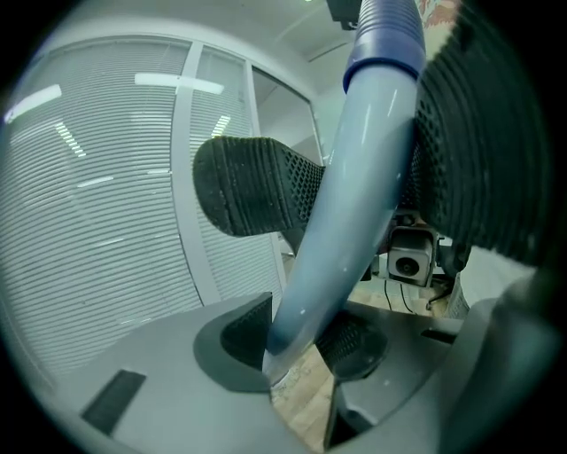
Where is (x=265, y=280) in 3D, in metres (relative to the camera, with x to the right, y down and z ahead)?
(-0.144, 0.356, 0.855)

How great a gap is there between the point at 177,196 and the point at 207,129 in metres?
0.426

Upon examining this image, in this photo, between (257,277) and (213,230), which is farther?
(257,277)

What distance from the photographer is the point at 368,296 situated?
1.321 meters

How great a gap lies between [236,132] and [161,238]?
750mm

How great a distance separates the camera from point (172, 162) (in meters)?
0.489

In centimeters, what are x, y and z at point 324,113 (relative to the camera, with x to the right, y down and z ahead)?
(47.2, -143.2, 133.9)

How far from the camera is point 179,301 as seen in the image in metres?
0.490

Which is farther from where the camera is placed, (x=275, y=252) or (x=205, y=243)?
(x=275, y=252)

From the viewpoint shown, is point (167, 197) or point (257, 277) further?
point (257, 277)

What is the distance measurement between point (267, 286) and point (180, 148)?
37.83 inches

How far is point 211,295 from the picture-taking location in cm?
60.5

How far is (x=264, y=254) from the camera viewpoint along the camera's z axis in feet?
2.826

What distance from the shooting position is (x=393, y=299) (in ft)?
3.819

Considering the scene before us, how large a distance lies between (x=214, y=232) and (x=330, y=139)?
160.3 cm

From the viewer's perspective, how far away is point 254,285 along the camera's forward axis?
796mm

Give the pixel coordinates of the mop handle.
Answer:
(354, 213)

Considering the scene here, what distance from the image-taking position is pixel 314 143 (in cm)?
157.8
